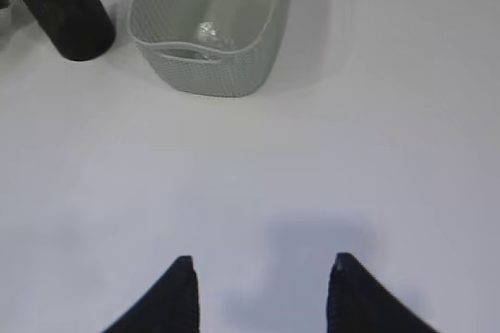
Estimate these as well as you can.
**Tell me the end-effector-frame translation to the basket at (208, 34).**
2.1 inches left, then 0.5 inches up, then 17.2 inches forward

